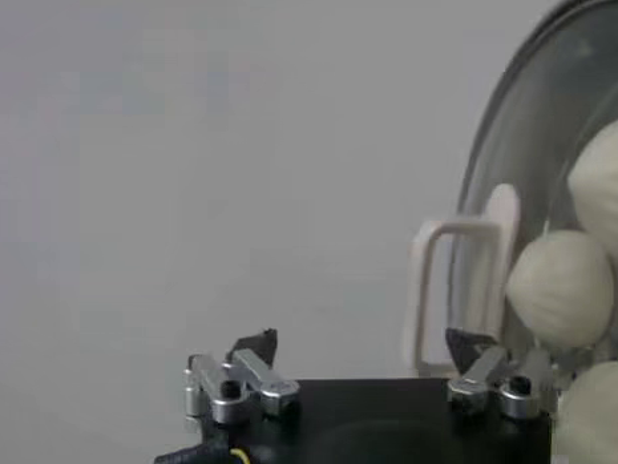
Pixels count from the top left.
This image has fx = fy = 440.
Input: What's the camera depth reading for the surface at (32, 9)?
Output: around 517 mm
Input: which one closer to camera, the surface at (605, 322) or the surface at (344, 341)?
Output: the surface at (605, 322)
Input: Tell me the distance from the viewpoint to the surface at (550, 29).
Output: around 241 mm
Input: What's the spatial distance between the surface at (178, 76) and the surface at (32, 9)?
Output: around 181 mm
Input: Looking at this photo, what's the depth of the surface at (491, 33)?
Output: around 489 mm
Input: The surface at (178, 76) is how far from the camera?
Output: around 512 mm
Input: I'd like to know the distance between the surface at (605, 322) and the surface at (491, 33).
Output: around 364 mm
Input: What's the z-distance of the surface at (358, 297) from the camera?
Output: around 513 mm
